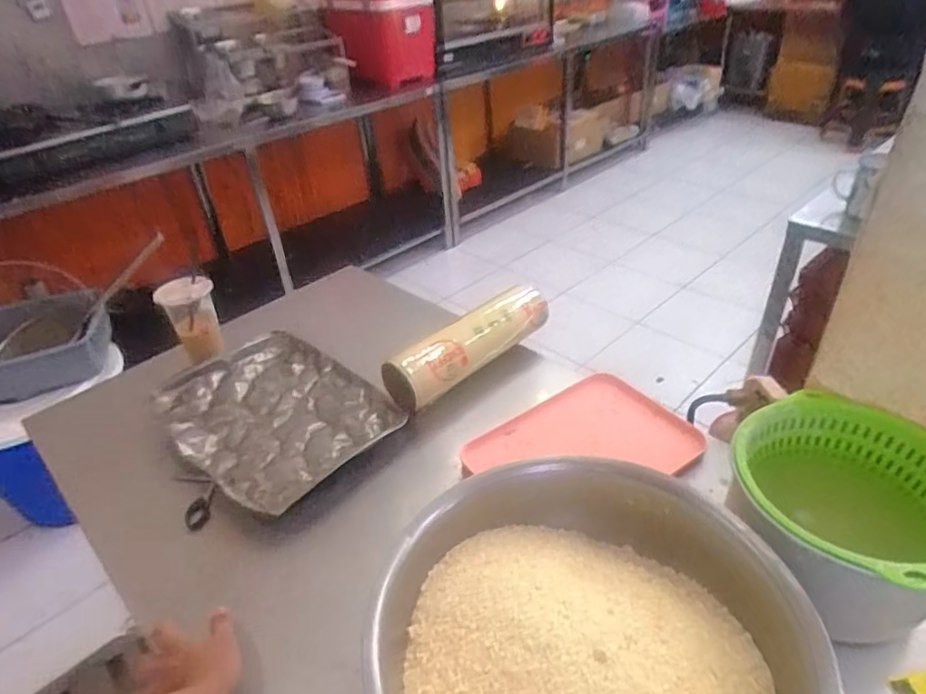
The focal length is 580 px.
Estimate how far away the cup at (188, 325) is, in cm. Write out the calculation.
Edges: (175, 278), (215, 357)
True size ~ 15.6 cm
Size in the image = sqrt((215 - 175)**2 + (357 - 278)**2) = 89 px
Distance from the camera = focal length * true size / size in the image = 580 * 15.6 / 89 = 101.7 cm
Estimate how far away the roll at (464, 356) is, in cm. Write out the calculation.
Edges: (389, 395), (546, 298)
True size ~ 31.2 cm
Size in the image = sqrt((546 - 389)**2 + (395 - 298)**2) = 185 px
Distance from the camera = focal length * true size / size in the image = 580 * 31.2 / 185 = 97.8 cm
